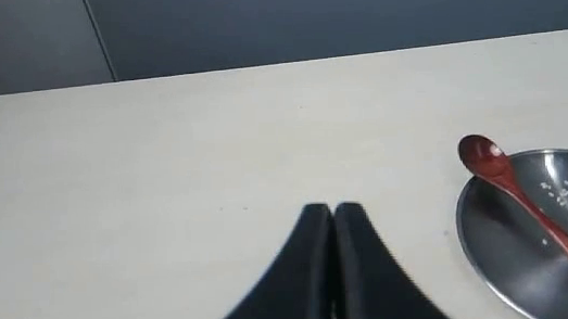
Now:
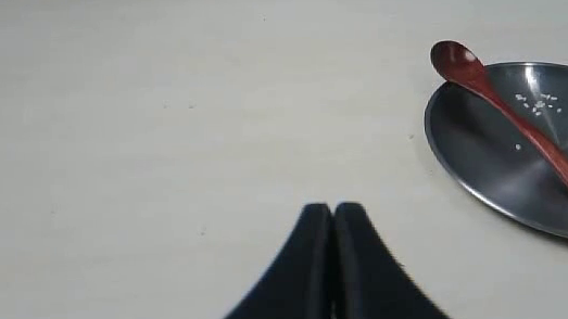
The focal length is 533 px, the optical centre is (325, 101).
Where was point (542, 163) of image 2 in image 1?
[566, 260]
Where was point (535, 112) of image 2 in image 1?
[560, 202]
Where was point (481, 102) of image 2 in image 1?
[508, 193]
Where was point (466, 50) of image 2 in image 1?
[492, 144]
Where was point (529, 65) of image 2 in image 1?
[550, 152]
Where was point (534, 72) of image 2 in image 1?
[556, 159]
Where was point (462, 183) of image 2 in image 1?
[492, 288]
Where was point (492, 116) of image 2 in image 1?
[518, 208]
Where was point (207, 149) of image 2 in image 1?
[260, 253]
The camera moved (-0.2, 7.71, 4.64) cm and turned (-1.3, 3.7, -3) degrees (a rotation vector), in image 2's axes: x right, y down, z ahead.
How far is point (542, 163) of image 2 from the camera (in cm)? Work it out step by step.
Same point in image 1: (566, 260)
Lens distortion: small
With the camera's turn undone = (566, 260) rotated by (1.3, -3.7, 3) degrees = (516, 254)
Disparity in y = 254 - 163 = 91 px
Pixels from centre = 254 - 101 = 153 px
Depth = (focal length * move down - pixels from centre * move ahead) / disparity = (533 * 7.71 - 153 * 4.64) / 91 = (4109.43 - 709.92) / 91 = 3399.51 / 91 = 37.4 cm
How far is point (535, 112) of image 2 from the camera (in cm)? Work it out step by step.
Same point in image 1: (560, 202)
Lens distortion: small
With the camera's turn undone = (560, 202) rotated by (1.3, -3.7, 3) degrees = (514, 198)
Disparity in y = 198 - 112 = 86 px
Pixels from centre = 198 - 101 = 97 px
Depth = (focal length * move down - pixels from centre * move ahead) / disparity = (533 * 7.71 - 97 * 4.64) / 86 = (4109.43 - 450.08) / 86 = 3659.35 / 86 = 42.6 cm
